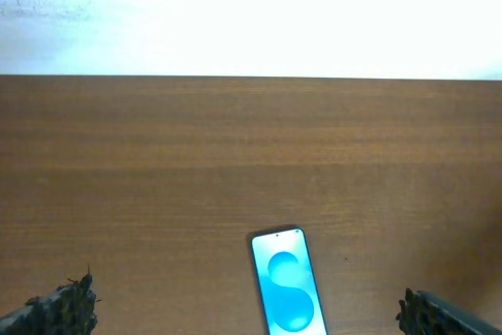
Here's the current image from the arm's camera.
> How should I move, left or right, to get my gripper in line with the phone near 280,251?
Right, as far as I can tell.
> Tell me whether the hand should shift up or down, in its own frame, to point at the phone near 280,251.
Shift down.
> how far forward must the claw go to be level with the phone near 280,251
Looks like 30.1 cm.
